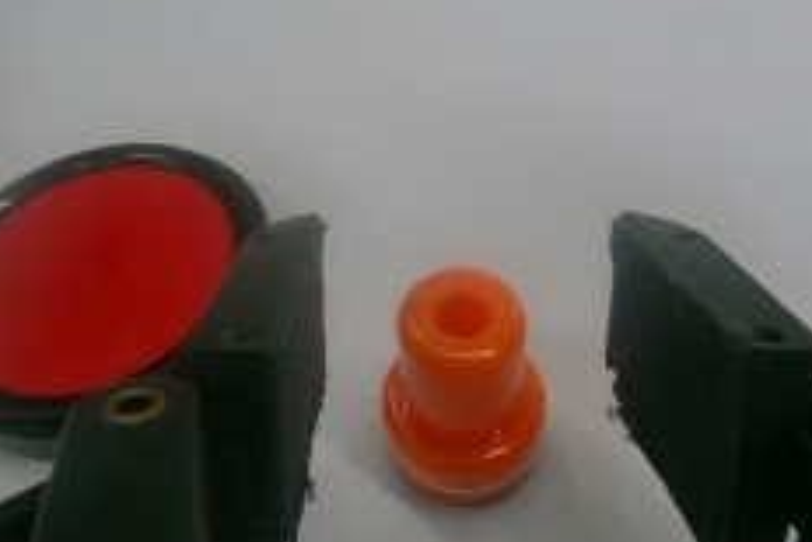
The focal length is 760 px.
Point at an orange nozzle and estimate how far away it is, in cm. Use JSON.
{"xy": [460, 393], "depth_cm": 10.7}
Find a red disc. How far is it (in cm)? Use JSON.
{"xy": [89, 277], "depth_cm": 14.7}
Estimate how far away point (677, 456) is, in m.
0.082
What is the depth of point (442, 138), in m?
0.179
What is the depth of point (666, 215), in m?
0.158
